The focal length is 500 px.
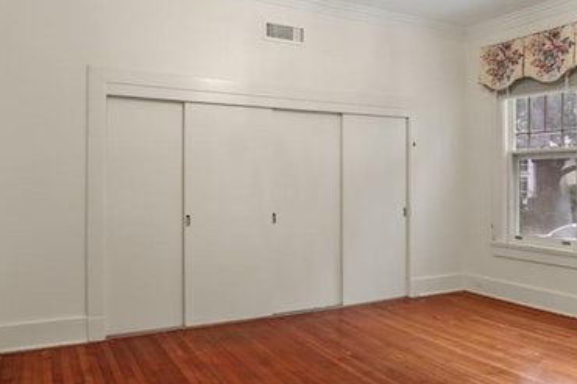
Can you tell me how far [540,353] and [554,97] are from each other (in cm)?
262

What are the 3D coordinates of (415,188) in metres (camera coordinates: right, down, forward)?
(1.40, -0.04, 5.46)

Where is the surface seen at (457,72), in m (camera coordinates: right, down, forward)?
(1.97, -1.38, 5.74)

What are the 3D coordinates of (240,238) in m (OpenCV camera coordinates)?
(-0.42, 0.41, 4.57)

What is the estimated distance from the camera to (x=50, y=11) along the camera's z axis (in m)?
3.93

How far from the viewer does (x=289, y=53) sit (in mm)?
4805

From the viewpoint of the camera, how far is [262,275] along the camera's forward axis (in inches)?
184

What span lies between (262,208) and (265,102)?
97 centimetres

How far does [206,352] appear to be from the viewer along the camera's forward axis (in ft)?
12.3

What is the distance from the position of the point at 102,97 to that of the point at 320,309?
108 inches

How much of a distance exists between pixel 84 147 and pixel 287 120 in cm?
180

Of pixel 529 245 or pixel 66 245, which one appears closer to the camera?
pixel 66 245

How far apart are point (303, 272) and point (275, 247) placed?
410 millimetres

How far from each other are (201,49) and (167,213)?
4.74 ft

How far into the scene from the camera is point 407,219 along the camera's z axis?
17.8ft

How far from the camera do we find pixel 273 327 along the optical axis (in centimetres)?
439

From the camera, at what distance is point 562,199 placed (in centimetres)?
480

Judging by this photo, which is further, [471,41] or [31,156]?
[471,41]

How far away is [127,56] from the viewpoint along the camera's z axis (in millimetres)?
4163

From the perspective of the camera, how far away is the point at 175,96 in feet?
14.1

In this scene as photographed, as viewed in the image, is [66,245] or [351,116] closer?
[66,245]
